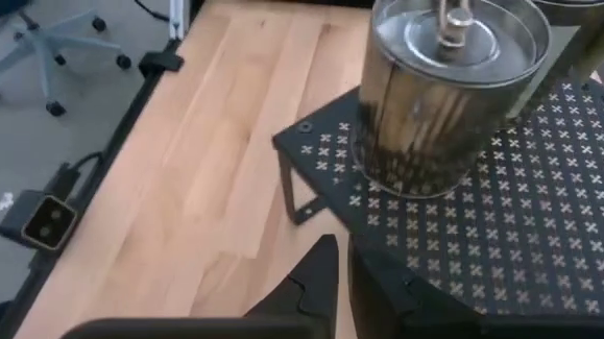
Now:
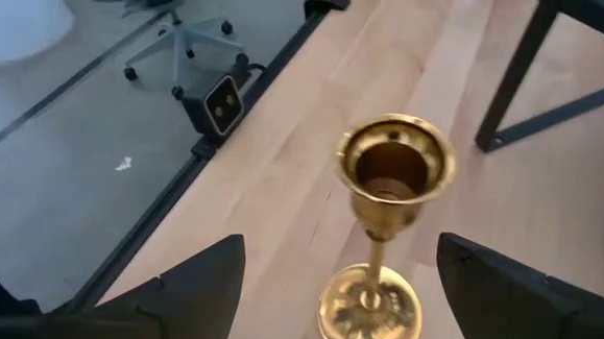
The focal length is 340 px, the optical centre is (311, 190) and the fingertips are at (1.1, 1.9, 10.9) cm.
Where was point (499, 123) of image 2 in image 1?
[294, 205]
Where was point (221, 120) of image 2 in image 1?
[50, 237]
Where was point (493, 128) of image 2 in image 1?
[293, 208]
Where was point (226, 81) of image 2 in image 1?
[47, 202]
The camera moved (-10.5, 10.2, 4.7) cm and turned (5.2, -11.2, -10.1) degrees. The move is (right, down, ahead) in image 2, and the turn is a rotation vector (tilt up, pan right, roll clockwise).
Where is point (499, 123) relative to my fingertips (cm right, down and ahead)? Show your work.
In image 1: (294, 205)
Lens distortion: small
Without the rotation = (294, 205) rotated by (-5.2, 11.2, 10.1) degrees = (355, 239)
Shift in x = 355 - 499 = -144 px
Pixels from centre = 355 - 311 = 44 px
Depth = (focal length · move right - pixels from centre · move ahead) / shift = (340 · (-10.5) - 44 · 4.7) / (-144) = (-3570 - 206.8) / (-144) = -3776.8 / (-144) = 26.2 cm
Right of the camera = (x - centre x) · depth / focal length = (499 - 311) · 26.2 / 340 = 14.5 cm
Down from the camera = (y - centre y) · depth / focal length = (123 - 190) · 26.2 / 340 = -5.2 cm
Offset = (right, down, depth) - fingertips = (14.5, -5.2, 26.2) - (1.1, 1.9, 10.9) = (13.4, -7.1, 15.3) cm
Between the fingers? no
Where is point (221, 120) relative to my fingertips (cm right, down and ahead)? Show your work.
In image 1: (50, 237)
Lens distortion: small
Without the rotation = (50, 237) rotated by (-5.2, 11.2, 10.1) degrees = (135, 225)
Shift in y = 225 - 120 = 105 px
Pixels from centre = 225 - 190 = 35 px
Depth = (focal length · move down - pixels from centre · move ahead) / shift = (340 · 10.2 - 35 · 4.7) / 105 = (3468 - 164.5) / 105 = 3303.5 / 105 = 31.5 cm
Right of the camera = (x - centre x) · depth / focal length = (221 - 311) · 31.5 / 340 = -8.3 cm
Down from the camera = (y - centre y) · depth / focal length = (120 - 190) · 31.5 / 340 = -6.5 cm
Offset = (right, down, depth) - fingertips = (-8.3, -6.5, 31.5) - (1.1, 1.9, 10.9) = (-9.4, -8.4, 20.6) cm
Between the fingers? no
